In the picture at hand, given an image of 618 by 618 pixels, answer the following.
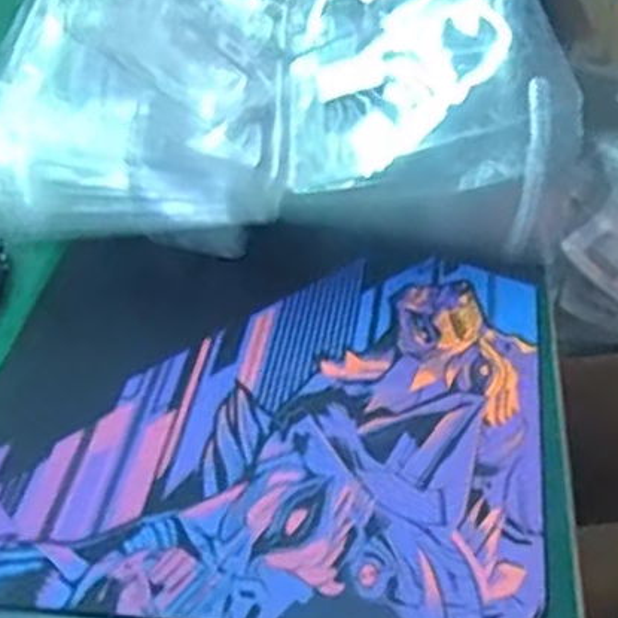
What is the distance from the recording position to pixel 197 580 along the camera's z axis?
1.397ft

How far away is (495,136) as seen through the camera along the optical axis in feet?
1.728

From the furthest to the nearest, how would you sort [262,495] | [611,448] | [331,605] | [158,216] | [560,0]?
[560,0] > [611,448] > [158,216] > [262,495] > [331,605]

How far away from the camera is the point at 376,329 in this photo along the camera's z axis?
53.1 cm

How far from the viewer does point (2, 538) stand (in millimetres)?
452

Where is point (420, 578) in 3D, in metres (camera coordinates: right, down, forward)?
(0.050, 0.120, 0.416)

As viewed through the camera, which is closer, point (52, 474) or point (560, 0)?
point (52, 474)

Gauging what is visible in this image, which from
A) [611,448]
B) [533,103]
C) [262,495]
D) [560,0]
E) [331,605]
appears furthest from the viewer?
[560,0]

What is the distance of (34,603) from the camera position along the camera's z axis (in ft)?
1.389

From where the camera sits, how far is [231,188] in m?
0.545

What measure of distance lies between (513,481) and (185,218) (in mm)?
252

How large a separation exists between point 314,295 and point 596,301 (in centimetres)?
47.0

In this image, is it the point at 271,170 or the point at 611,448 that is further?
the point at 611,448

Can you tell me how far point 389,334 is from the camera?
528 millimetres

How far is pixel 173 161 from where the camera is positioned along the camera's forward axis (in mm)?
541

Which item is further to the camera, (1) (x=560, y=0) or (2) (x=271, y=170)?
(1) (x=560, y=0)

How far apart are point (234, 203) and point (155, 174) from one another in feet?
0.159

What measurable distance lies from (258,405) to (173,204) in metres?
0.141

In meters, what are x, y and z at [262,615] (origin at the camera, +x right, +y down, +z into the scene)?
(-0.020, 0.133, 0.410)

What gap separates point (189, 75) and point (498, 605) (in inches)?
16.70

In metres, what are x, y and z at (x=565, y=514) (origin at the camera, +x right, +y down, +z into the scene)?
(0.120, 0.097, 0.435)

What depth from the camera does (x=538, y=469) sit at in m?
0.452
